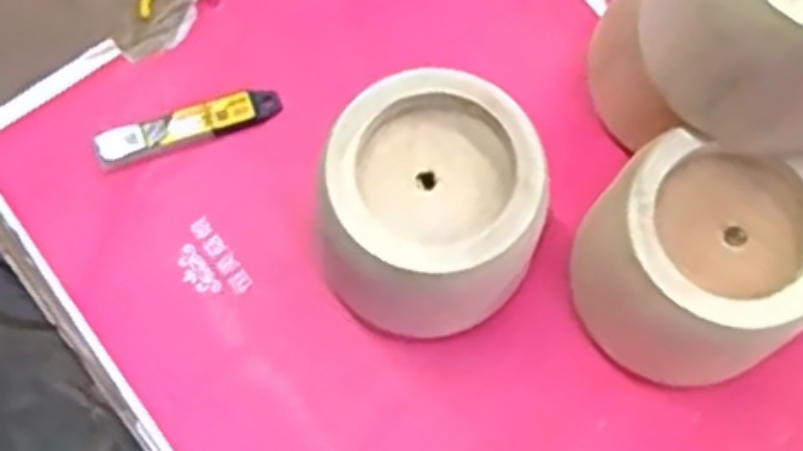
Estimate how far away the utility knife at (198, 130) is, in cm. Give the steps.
Edges: (95, 153), (279, 98)
Actual span across the line of sight: about 13.1 cm
Span in the image = sqrt((279 - 95)^2 + (153 - 98)^2) = 192 px
Focal length: about 1100 px
Distance = focal length * actual span / span in the image = 1100 * 13.1 / 192 = 75.1 cm
